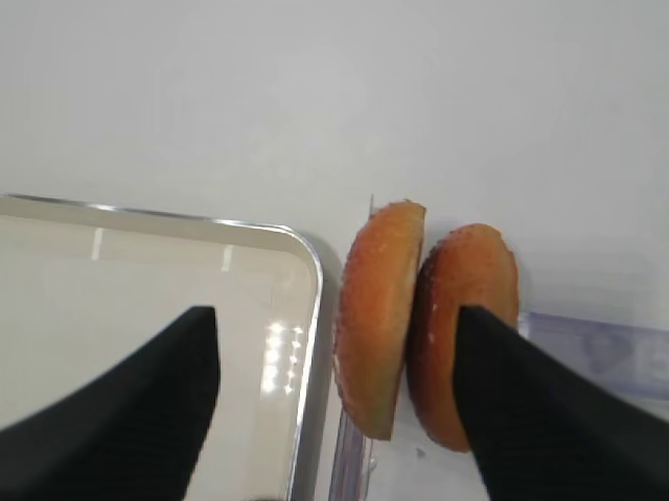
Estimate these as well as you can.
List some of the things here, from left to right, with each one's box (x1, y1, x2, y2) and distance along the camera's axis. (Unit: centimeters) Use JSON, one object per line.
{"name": "metal tray", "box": [0, 195, 323, 501], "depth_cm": 31.1}
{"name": "clear plastic container", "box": [329, 313, 669, 501], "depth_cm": 25.4}
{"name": "orange-brown oval object", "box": [334, 201, 425, 439], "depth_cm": 17.6}
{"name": "orange-brown oval object", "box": [407, 223, 518, 452], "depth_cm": 18.9}

